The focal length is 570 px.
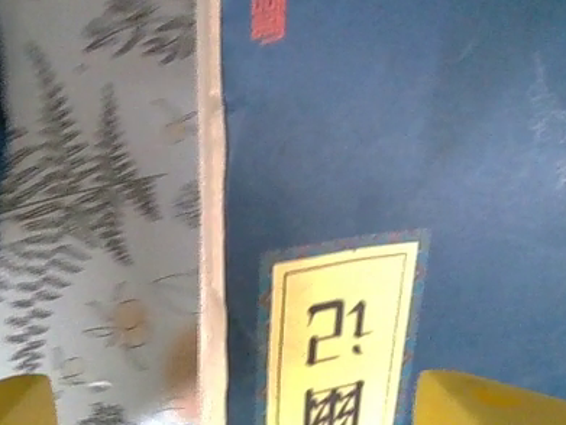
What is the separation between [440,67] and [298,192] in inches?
1.28

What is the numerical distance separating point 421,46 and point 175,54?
0.126 meters

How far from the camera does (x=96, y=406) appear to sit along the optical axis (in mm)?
181

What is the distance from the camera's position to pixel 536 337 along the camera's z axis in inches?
5.10

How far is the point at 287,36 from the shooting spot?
0.285 ft

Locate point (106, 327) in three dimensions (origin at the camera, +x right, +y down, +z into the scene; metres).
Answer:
(-0.059, 0.038, 0.183)

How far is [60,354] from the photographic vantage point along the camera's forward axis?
17.2 cm

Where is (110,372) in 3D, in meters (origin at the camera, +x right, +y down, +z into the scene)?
(-0.058, 0.053, 0.185)

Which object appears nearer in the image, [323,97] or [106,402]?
[323,97]

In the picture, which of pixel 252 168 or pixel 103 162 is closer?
pixel 252 168

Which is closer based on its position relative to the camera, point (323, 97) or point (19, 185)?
point (323, 97)

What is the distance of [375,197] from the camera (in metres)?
0.103

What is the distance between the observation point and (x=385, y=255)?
10.8 cm

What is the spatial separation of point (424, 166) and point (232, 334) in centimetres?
4.6

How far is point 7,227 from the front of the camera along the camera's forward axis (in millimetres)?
160

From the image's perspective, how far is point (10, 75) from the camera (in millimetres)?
160

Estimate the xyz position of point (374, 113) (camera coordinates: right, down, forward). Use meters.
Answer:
(0.015, -0.017, 0.097)

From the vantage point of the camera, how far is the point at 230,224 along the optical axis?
0.094 meters

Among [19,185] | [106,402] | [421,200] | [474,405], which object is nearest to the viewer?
[474,405]

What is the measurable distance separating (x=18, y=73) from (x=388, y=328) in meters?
0.128

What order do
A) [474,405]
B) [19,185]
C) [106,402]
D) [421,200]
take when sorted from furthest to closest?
1. [106,402]
2. [19,185]
3. [421,200]
4. [474,405]

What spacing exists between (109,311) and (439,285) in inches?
4.48
